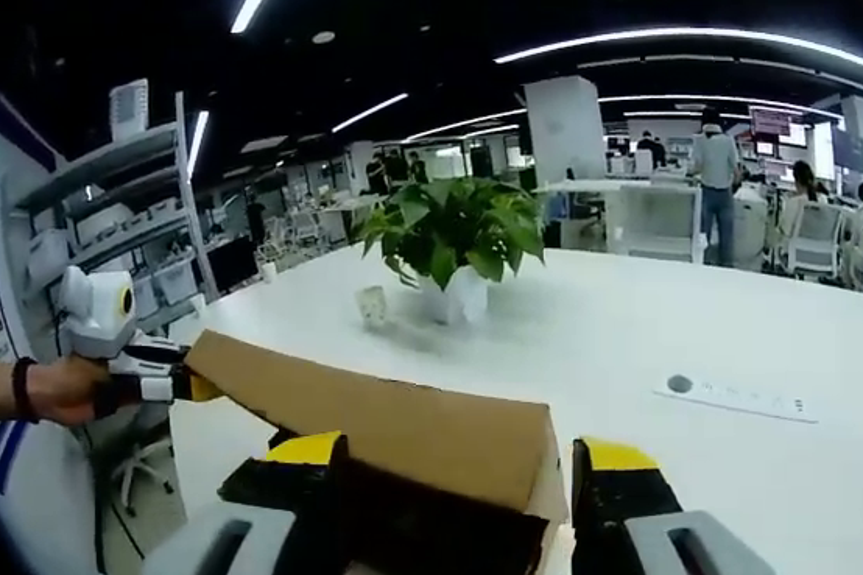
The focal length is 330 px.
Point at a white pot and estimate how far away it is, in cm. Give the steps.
Position in the image: (463, 303)
Edge pixels: (424, 304), (487, 289)
Size in the image = √((487 − 424)² + (304 − 289)²) = 65 px
Actual size ≈ 14.1 cm
Distance from the camera = focal length × actual size ÷ size in the image = 330 × 14.1 ÷ 65 = 71.6 cm
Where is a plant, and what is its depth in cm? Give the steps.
Position in the image: (438, 228)
Edge pixels: (443, 181), (454, 269)
Size in the image = √((454 − 443)² + (269 − 181)²) = 89 px
Actual size ≈ 15.1 cm
Distance from the camera = focal length × actual size ÷ size in the image = 330 × 15.1 ÷ 89 = 56.0 cm
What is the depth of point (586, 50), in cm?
361.9
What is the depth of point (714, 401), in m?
0.334
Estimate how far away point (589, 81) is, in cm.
460.9
